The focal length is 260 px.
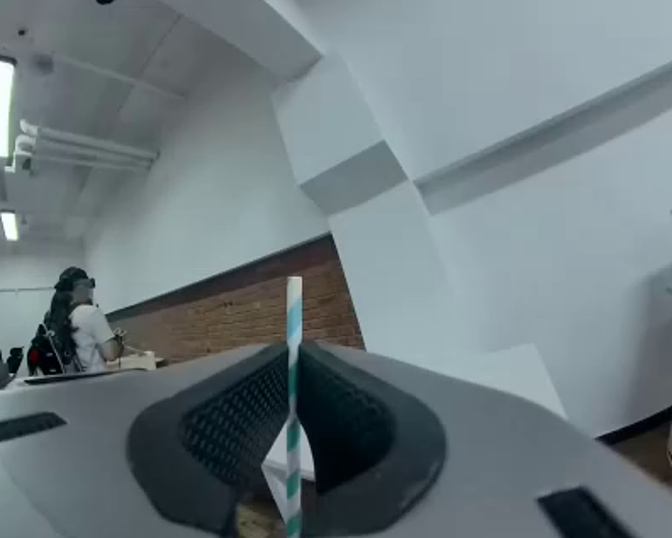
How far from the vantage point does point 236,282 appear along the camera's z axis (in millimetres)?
1717

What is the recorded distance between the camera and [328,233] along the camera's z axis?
1222 mm

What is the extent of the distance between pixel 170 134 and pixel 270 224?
1.547 metres

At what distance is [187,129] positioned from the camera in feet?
5.460

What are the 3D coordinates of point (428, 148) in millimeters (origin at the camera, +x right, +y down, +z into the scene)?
(376, -454, 916)

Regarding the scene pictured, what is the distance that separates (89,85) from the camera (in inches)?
43.92

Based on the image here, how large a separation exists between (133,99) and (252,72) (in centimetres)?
120.5

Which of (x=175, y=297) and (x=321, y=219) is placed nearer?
(x=321, y=219)

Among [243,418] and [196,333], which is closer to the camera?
[243,418]

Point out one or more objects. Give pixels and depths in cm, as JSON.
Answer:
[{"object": "teal-and-white striped straw", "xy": [294, 409], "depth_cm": 11.2}]

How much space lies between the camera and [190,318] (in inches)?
80.56

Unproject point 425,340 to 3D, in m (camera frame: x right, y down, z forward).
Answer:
(0.345, 0.281, 1.005)

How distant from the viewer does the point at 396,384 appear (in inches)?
3.47

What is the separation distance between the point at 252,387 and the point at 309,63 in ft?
4.074

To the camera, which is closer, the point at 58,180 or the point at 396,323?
the point at 396,323

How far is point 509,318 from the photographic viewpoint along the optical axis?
1004 mm

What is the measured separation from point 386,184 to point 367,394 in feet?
3.229

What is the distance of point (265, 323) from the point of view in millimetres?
1631
